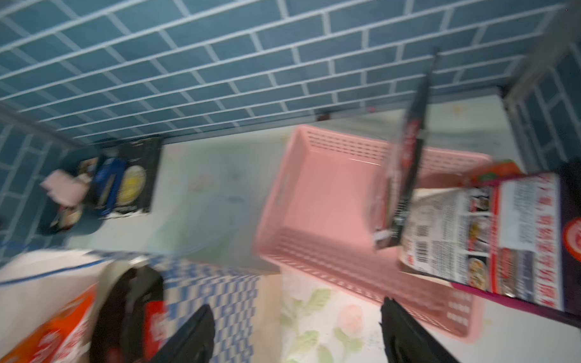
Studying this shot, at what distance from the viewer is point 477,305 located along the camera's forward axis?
10.73 inches

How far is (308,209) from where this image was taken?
0.46 m

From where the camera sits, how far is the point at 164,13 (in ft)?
1.21

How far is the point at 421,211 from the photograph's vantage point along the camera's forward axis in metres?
0.37

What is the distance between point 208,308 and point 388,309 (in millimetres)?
74

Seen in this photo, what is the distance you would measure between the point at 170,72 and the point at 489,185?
0.61 metres

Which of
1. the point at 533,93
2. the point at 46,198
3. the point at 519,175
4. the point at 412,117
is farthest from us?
the point at 46,198

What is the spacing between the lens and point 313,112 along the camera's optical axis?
56.1 cm

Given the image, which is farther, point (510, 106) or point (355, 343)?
point (510, 106)

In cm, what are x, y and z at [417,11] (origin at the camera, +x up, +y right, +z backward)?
(24.8, 19.8, -34.1)

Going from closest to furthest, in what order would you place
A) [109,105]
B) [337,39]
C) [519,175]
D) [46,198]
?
[519,175] < [337,39] < [109,105] < [46,198]

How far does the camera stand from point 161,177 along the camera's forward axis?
61.4 centimetres

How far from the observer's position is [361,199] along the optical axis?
1.449 ft

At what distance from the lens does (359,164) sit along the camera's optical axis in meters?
0.47

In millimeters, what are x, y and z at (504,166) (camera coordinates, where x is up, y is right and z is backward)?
(21, 311, -308)

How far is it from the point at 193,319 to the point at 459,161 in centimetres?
43.1

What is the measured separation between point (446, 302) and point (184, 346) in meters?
0.41

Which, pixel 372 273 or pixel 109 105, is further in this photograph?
pixel 109 105

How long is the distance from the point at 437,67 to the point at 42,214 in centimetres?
104.8

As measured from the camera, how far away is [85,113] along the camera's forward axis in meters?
0.60

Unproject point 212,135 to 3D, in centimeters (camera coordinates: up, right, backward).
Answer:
(12.2, -22.1, -61.9)

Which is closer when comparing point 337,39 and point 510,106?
point 337,39

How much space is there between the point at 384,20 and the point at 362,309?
45.9cm
